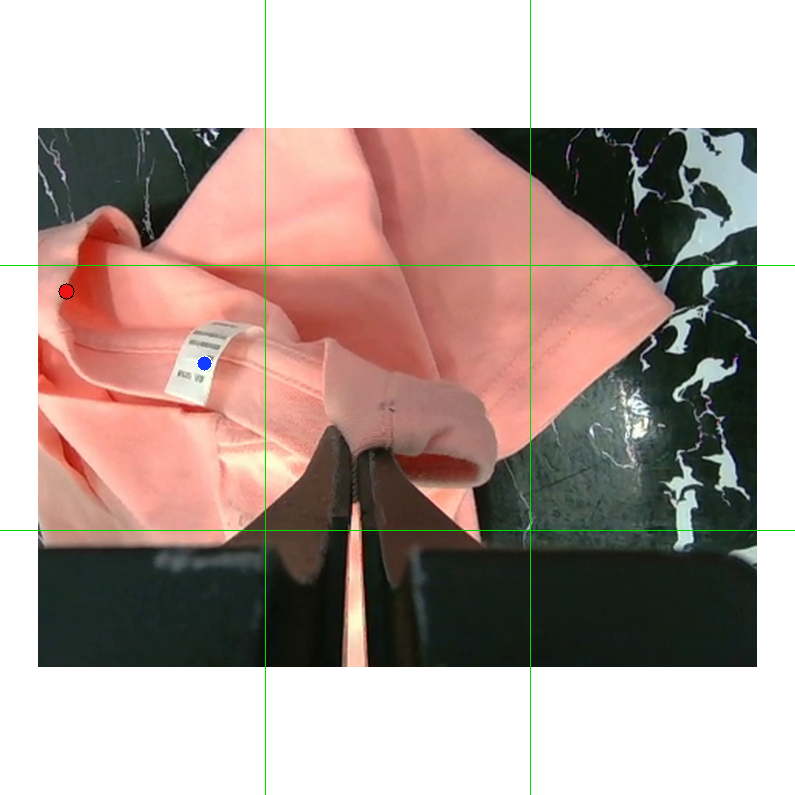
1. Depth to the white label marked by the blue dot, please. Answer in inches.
7.8 in
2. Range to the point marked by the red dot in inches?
8.6 in
